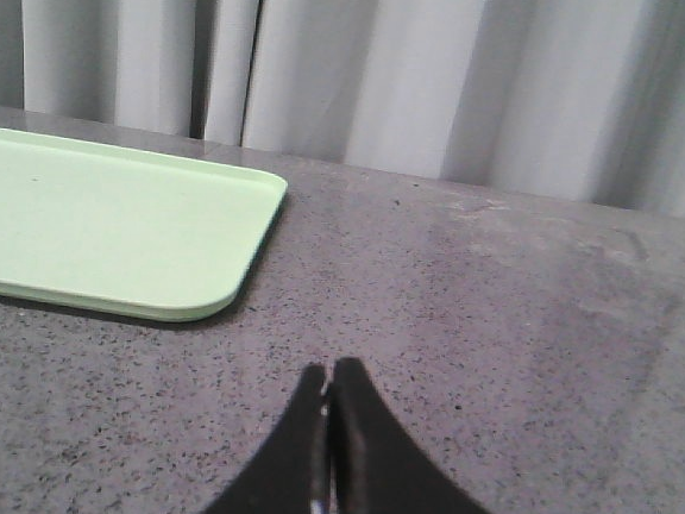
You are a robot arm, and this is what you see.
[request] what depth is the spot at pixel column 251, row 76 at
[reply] 0.633m
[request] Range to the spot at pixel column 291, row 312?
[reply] 0.333m
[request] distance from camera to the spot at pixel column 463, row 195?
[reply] 0.611m
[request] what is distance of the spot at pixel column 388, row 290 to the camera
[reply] 0.378m
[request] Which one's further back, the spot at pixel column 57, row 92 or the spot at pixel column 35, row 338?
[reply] the spot at pixel column 57, row 92
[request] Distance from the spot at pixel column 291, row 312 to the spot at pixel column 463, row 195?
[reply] 0.332m
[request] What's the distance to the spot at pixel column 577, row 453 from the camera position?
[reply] 0.261m
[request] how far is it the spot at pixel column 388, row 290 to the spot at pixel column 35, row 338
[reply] 0.203m
